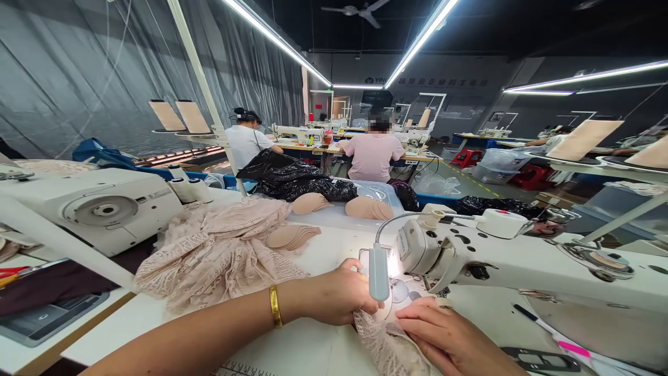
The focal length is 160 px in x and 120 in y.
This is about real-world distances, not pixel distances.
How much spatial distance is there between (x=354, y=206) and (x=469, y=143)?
17.876 ft

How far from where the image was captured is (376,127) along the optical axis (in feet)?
4.416

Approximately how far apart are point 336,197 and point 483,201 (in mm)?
550

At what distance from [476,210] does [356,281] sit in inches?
24.07

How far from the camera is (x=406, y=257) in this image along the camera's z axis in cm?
22.1

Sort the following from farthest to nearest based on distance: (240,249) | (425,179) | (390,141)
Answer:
1. (425,179)
2. (390,141)
3. (240,249)

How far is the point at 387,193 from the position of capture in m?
0.686

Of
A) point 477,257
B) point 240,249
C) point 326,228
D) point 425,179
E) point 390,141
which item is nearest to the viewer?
point 477,257

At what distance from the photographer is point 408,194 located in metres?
0.642

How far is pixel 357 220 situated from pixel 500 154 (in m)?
3.156

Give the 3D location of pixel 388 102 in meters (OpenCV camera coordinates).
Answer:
(1.628, -3.355, 4.807)

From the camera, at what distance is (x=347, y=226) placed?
49.8cm

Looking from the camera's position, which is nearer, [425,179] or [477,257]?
[477,257]

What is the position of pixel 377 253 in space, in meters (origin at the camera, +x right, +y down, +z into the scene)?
(0.068, 0.133, 0.247)

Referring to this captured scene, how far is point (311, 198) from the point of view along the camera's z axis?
53.2 centimetres

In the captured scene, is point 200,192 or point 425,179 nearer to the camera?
point 200,192

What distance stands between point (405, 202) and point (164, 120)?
893 millimetres

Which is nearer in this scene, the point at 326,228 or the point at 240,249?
the point at 240,249

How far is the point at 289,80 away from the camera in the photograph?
13.087 ft

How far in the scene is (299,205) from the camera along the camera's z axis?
51.5 cm

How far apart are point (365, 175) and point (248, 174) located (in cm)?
91.5

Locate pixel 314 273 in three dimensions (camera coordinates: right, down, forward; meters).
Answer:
(-0.040, 0.238, 0.341)

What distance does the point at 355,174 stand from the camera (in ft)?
4.312
